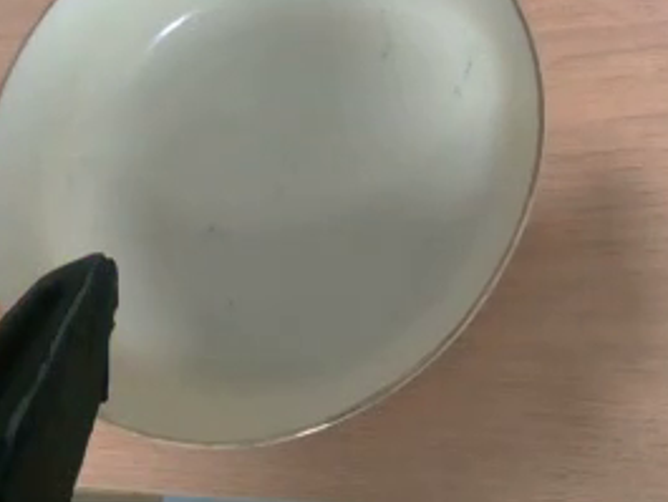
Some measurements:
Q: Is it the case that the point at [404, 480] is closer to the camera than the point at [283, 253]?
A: yes
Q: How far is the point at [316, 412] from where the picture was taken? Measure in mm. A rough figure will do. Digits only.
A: 203
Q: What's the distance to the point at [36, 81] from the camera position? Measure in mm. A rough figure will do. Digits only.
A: 251
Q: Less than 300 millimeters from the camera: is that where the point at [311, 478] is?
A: yes
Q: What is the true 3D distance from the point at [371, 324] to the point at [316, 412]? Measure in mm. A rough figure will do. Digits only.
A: 27
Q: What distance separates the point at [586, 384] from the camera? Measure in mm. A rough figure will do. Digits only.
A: 193
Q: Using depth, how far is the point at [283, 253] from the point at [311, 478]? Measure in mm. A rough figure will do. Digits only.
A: 61
